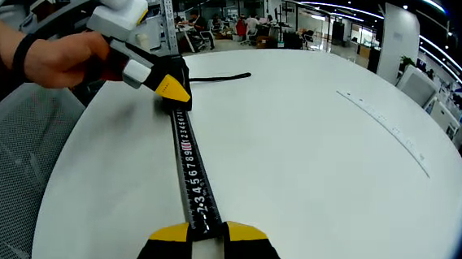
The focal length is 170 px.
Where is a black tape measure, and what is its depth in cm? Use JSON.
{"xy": [201, 209], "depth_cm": 12.3}
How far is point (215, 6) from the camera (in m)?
4.706
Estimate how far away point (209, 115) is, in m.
0.257
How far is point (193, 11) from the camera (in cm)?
476.5
